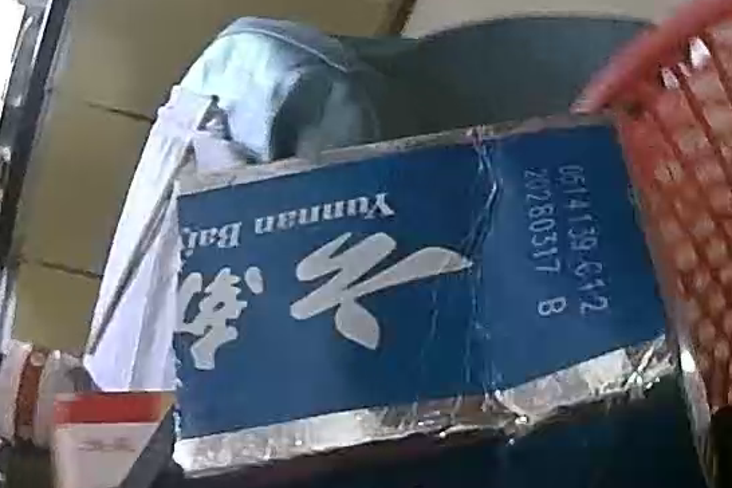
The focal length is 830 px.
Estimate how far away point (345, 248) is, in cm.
10.9
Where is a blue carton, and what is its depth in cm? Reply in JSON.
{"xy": [436, 409], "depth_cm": 9.5}
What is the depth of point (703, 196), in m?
0.334
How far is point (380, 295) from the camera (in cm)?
10.4
